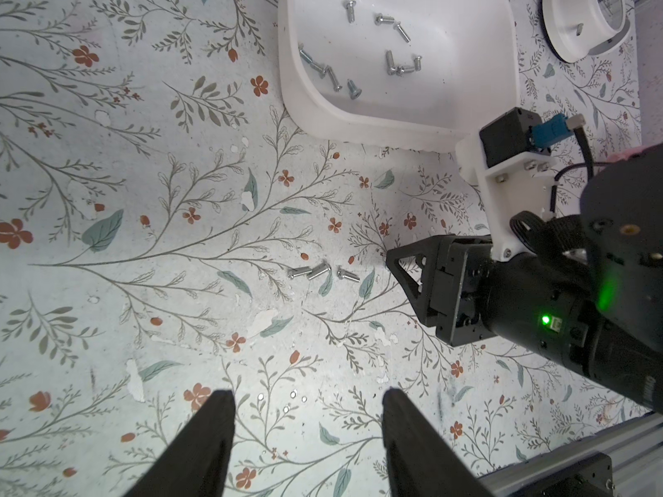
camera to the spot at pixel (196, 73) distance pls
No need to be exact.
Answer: 22 cm
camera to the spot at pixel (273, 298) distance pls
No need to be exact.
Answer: 24 cm
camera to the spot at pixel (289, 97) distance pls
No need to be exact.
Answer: 23 cm
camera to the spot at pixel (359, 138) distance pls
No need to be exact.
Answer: 25 cm
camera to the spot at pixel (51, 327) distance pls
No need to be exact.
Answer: 17 cm
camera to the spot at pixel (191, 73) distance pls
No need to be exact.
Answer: 22 cm
